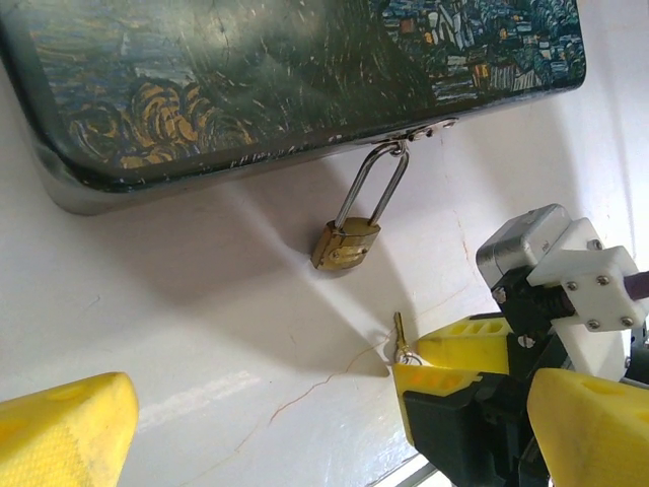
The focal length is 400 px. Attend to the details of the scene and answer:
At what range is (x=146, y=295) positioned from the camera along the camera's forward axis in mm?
161

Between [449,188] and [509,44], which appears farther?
[449,188]

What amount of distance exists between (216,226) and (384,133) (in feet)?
0.296

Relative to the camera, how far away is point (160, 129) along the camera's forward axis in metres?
0.084

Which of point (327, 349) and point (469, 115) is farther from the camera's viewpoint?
point (327, 349)

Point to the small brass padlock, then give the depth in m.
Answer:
(345,246), 0.193 m

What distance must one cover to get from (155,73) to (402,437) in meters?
0.235

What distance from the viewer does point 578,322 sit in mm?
132

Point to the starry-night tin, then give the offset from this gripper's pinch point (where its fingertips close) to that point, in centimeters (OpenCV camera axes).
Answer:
(254, 81), offset (-1.9, -7.4, 0.4)

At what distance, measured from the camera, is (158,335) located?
163mm

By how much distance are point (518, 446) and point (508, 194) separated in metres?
0.209

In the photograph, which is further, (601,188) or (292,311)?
(601,188)

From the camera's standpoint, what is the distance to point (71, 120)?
7.5 centimetres

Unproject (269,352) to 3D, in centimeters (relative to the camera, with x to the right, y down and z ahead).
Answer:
(-2.7, 5.3, 19.2)

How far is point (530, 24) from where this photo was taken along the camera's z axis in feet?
0.566

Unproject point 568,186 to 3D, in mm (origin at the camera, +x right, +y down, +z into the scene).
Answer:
(228, -53, 371)

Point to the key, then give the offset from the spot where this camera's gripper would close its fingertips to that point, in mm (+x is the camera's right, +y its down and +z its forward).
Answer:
(399, 330), offset (43, 18, 146)

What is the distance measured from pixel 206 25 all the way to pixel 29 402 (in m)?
0.087

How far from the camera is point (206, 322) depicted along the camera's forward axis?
175 millimetres

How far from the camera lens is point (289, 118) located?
10.3 centimetres
